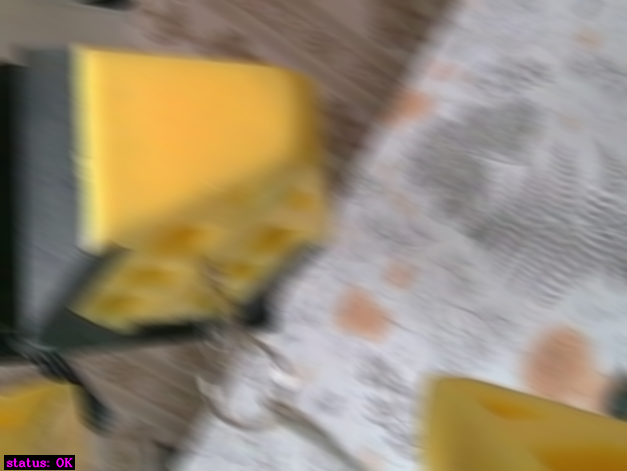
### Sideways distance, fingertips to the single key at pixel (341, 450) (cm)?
My estimate is 6.5 cm right.

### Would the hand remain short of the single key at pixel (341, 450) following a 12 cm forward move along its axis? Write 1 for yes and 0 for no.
1

